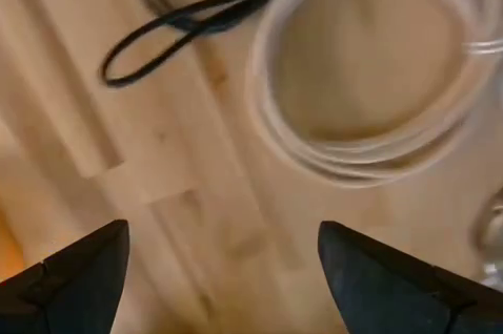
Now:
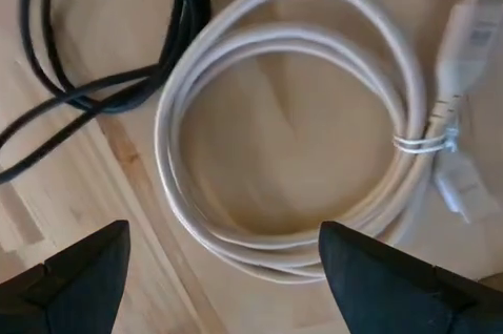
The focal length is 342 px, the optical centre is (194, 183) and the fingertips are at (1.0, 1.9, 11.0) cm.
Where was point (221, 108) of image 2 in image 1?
[309, 28]
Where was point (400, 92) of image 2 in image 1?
out of view
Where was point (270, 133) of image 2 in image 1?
[351, 48]
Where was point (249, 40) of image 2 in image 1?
out of view
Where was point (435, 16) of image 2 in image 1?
out of view
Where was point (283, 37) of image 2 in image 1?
out of view
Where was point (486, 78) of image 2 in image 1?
out of view
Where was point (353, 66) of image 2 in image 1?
out of view
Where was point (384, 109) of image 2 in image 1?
[458, 19]
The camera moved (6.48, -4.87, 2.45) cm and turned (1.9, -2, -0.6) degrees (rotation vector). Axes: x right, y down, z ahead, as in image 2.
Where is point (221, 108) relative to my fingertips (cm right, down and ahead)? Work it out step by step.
Same point in image 1: (309, 28)
Lens distortion: small
Without the rotation = (309, 28) rotated by (-1.9, 2, 0.6) degrees = (322, 41)
Shift in x = 322 - 221 = 101 px
Pixels from centre = 322 - 194 = 128 px
Depth = (focal length · move right - pixels from centre · move ahead) / shift = (342 · 6.48 - 128 · 2.45) / 101 = (2216.16 - 313.6) / 101 = 1902.56 / 101 = 18.8 cm
Right of the camera = (x - centre x) · depth / focal length = (221 - 194) · 18.8 / 342 = 1.5 cm
Down from the camera = (y - centre y) · depth / focal length = (108 - 183) · 18.8 / 342 = -4.1 cm
Offset = (right, down, depth) - fingertips = (1.5, -4.1, 18.8) - (1.0, 1.9, 11.0) = (0.5, -6.0, 7.8) cm
Between the fingers? no
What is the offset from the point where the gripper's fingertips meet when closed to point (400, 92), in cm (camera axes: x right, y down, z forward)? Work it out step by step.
Same point in image 1: out of view, so can't triangulate
Estimated depth ≈ 15.5 cm
Right of the camera ≈ 9.5 cm
Down from the camera ≈ -4.2 cm
Offset = (right, down, depth) - fingertips = (9.5, -4.2, 15.5) - (1.0, 1.9, 11.0) = (8.5, -6.1, 4.5) cm
Between the fingers? no
